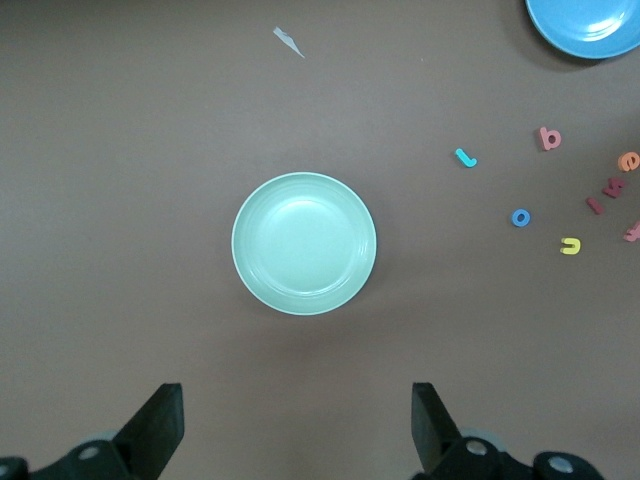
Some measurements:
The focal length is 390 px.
How far away does the blue plate at x=591, y=19 sit from the point where this was shot, in cm? A rough figure will do. Leave out the unit.
=> 51
What's the camera depth reading for the green plate at x=304, y=244, in cm? A rough figure will do. Leave out the unit.
=> 55
Guess how far pixel x=481, y=392 is from the lens. I need it in cm. A rough figure will do. Leave out the unit.
=> 58
Pixel x=141, y=203 closer than 90 cm to the lens? Write 1 for yes and 0 for no.
=> 1
